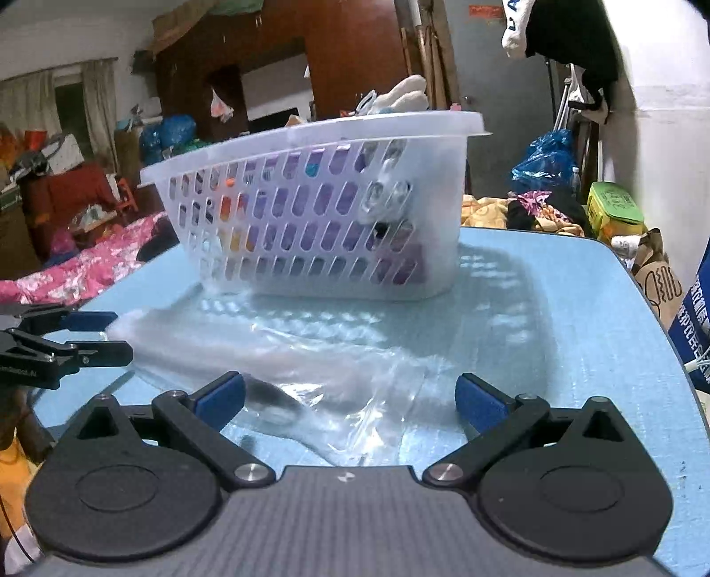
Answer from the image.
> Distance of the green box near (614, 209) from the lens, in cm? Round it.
77
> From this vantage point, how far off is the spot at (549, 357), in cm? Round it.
17
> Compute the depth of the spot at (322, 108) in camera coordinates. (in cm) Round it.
228
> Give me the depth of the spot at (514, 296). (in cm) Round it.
23
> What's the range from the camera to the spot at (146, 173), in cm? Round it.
22
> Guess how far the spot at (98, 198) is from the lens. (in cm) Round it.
230
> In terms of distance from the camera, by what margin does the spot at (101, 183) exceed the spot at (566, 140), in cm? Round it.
111
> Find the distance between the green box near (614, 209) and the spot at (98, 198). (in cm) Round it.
358
